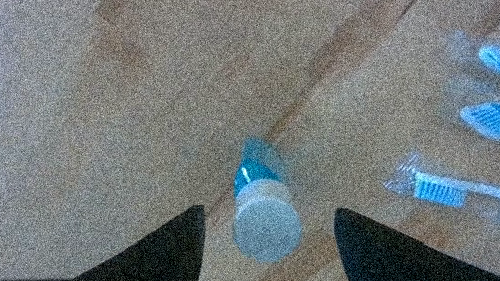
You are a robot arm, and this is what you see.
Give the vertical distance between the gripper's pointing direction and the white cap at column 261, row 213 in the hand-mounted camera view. up: 1.0 cm
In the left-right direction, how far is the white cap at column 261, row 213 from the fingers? left: 0.4 cm
